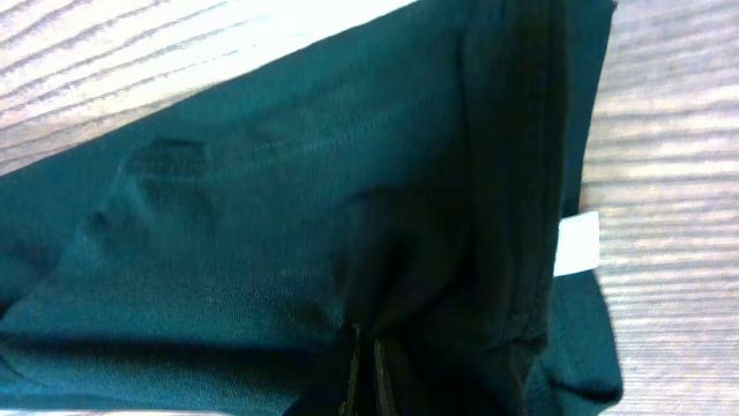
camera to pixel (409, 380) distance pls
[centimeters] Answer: I'd estimate 6.3 cm.
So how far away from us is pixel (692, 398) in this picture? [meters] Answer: The camera is 0.183 m from pixel (692, 398).
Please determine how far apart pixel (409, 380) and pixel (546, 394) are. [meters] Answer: Around 0.161 m.
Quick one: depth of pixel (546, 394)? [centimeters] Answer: The camera is 18.5 cm from pixel (546, 394).
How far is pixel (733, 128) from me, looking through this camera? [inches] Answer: Approximately 5.3 in.
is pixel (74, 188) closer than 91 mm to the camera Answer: No
